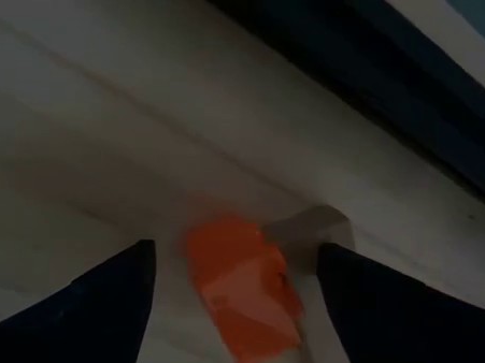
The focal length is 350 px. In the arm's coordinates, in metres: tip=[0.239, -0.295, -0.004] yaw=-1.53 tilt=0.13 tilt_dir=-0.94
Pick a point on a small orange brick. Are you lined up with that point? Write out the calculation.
Small orange brick: pixel (243, 285)
Spot straight below the gripper: (240, 254)
Error right in the image ≈ -0.003 m
Error up in the image ≈ 0.001 m
Image right, in the arm's axes = (cos(yaw), sin(yaw)) = (cos(-1.53), sin(-1.53)) = (0.041, -0.999)
Image up, in the arm's axes = (-sin(yaw), cos(yaw)) = (0.999, 0.041)
Move = error right · image right + error up · image up = -0.003 · (0.041, -0.999) + 0.001 · (0.999, 0.041) = (0.001, 0.003) m
Target = tip + move = (0.239, -0.295) + (0.001, 0.003) = (0.240, -0.292) m
Length of the move = √(0.001² + 0.003²) = 0.003 m
Lined up (within 0.02 m)? 0.003 < 0.02, so yes
